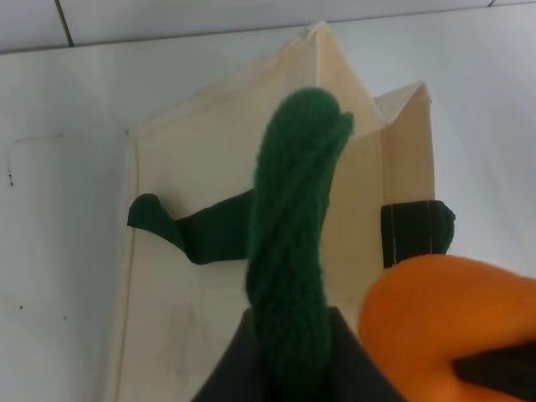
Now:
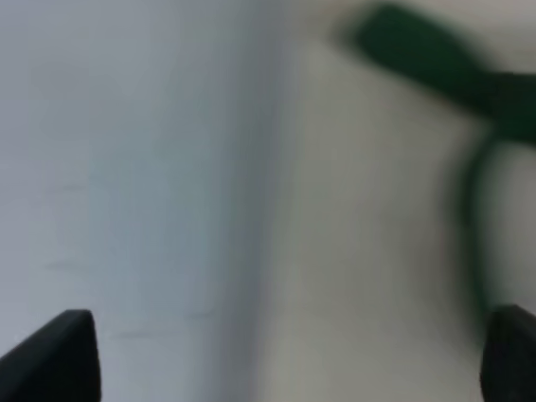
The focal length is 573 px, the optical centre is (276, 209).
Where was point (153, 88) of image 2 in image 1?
[39, 270]
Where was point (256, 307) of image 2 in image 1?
out of view
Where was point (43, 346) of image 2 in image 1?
on the gripper
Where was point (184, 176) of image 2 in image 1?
[56, 325]
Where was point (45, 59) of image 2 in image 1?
out of view
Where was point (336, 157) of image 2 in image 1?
[152, 310]
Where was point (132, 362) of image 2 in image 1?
out of view
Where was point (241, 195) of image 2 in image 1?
[94, 335]
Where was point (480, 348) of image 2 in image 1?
on the gripper
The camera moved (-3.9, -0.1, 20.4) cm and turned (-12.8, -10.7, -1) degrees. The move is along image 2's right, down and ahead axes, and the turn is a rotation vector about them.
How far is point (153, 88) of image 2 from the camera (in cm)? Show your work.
Same point in image 1: (39, 270)
Lens distortion: small
Corrected for the turn = (39, 270) rotated by (12.8, 10.7, 1) degrees = (157, 138)
Shift in y = 138 - 88 = 50 px
Pixels from centre = 138 - 209 = -71 px
Depth = (focal length * move down - pixels from centre * move ahead) / shift = (573 * (-0.1) - (-71) * 20.4) / 50 = (-57.3 - (-1448.4)) / 50 = 1391.1 / 50 = 27.8 cm
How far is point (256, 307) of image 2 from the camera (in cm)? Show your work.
Same point in image 1: out of view, so can't triangulate
Estimated depth ~ 27.7 cm
